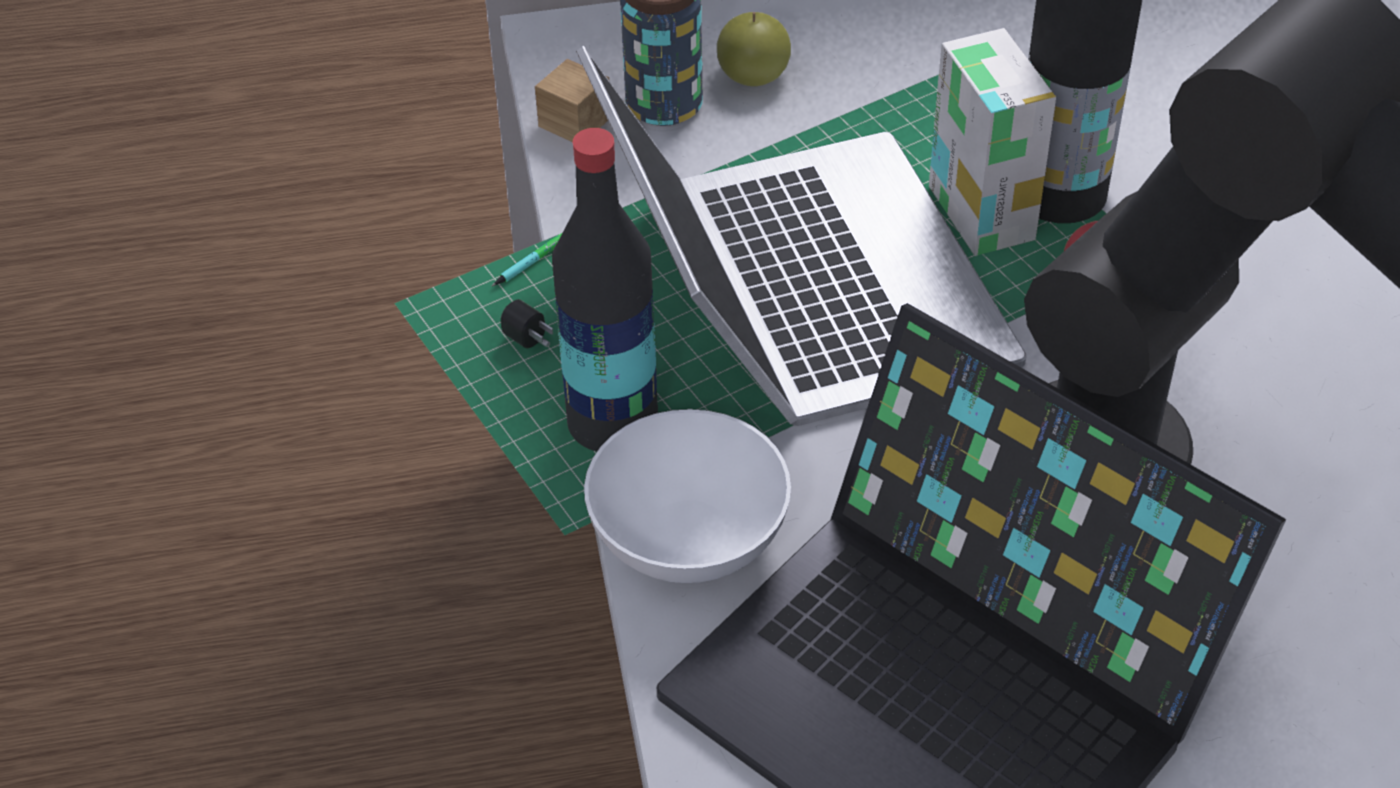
**In terms of distance from the camera, by what margin does the cube at (568,101) exceed the bowl at (687,494), in feet?**
0.9

**From this vantage point, how far off is the bottle at (603,303), in feet?**
5.1

**Depth of point (954,318) from the viewer, in feet?**
5.7

**Is it the case that point (141,765) lies farther from the camera than the box at (990,140)?**
yes

**How much distance separates the camera from point (1337,748), in feet?**
4.8

**I wonder if point (846,379) is further away from the camera than point (228,328).**
no

**What is the distance between the camera and point (956,438), in feet?**
5.0

